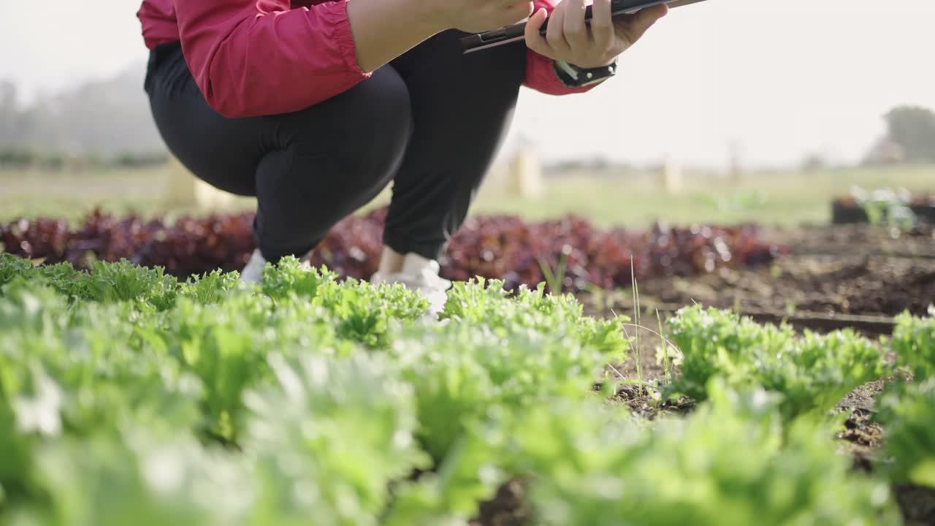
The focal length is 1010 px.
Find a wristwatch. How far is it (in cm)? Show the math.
Location: (583, 74)
Edges: (555, 73), (616, 73)
Apparent span = 616 - 555 = 61 px
Real span ≈ 8.7 cm
Distance = focal length · real span / apparent span = 1010 · 8.7 / 61 = 144.0 cm
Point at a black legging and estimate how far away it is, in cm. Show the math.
Location: (353, 143)
Edges: (180, 157), (505, 132)
Apparent span = √((505 - 180)² + (157 - 132)²) = 326 px
Real span ≈ 49.9 cm
Distance = focal length · real span / apparent span = 1010 · 49.9 / 326 = 154.6 cm
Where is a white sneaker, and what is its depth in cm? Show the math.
Location: (420, 280)
Edges: (378, 272), (447, 296)
Apparent span = √((447 - 378)² + (296 - 272)²) = 73 px
Real span ≈ 11.8 cm
Distance = focal length · real span / apparent span = 1010 · 11.8 / 73 = 163.3 cm
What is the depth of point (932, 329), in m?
1.060
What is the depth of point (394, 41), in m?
1.248
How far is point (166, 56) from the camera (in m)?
1.579
